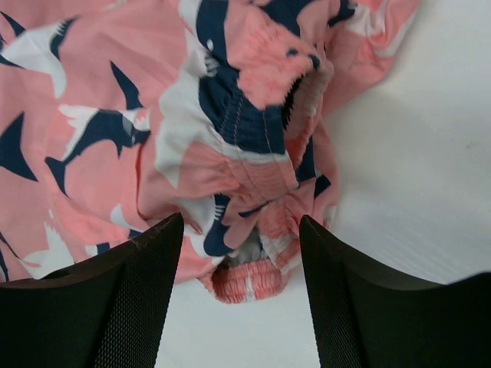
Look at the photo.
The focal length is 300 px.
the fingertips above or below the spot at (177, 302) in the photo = above
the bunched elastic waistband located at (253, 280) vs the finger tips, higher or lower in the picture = lower
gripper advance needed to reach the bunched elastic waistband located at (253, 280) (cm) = 1.0
